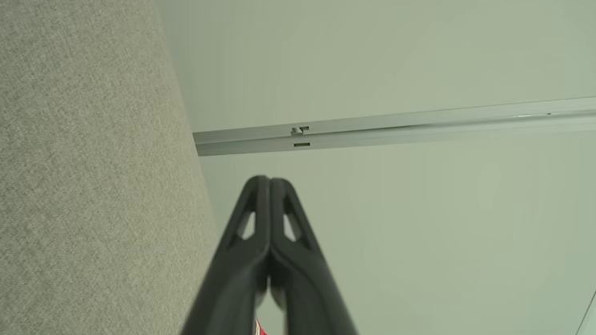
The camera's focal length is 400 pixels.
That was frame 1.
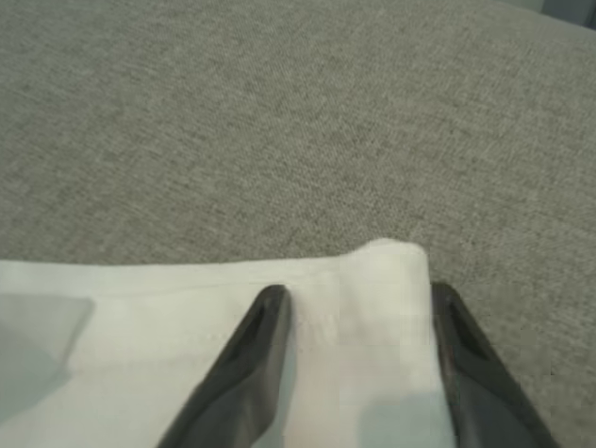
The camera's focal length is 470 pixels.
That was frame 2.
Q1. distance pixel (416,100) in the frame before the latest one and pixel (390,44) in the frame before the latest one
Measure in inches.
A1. About 4.8 in.

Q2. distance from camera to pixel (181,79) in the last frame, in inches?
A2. About 5.4 in.

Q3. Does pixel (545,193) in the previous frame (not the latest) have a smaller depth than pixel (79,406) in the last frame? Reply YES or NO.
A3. NO.

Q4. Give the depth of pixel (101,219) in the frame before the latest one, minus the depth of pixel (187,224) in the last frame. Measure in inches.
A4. 4.4 in.

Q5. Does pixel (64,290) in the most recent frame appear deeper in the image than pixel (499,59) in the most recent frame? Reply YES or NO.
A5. NO.

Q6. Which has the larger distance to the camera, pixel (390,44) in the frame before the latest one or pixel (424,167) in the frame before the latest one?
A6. Pixel (424,167) in the frame before the latest one.

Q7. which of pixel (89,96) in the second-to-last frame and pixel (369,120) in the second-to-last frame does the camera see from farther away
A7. Pixel (369,120) in the second-to-last frame.

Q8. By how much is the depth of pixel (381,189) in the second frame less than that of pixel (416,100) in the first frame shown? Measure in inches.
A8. 26.0 in.

